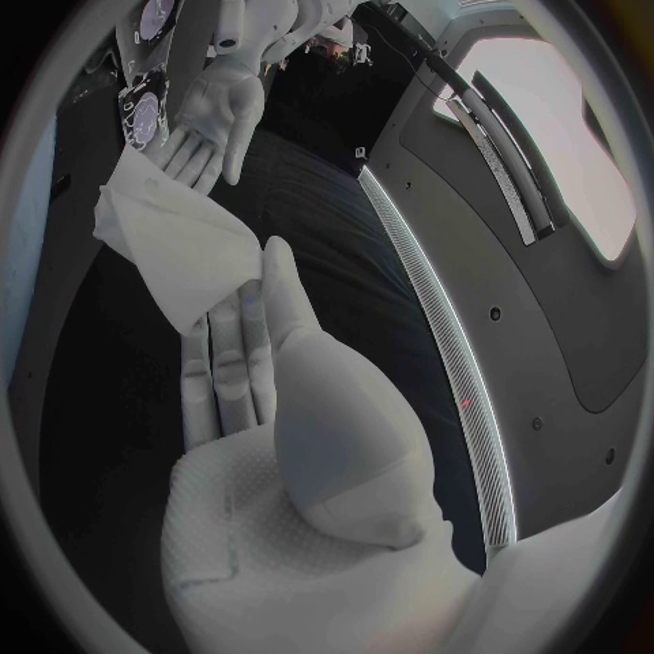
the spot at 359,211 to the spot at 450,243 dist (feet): 3
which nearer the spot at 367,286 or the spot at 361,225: spot at 367,286
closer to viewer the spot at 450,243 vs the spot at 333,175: spot at 450,243
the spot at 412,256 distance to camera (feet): 5
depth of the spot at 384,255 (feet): 5
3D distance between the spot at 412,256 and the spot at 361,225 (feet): 2
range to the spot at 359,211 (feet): 6
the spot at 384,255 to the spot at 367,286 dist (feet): 2
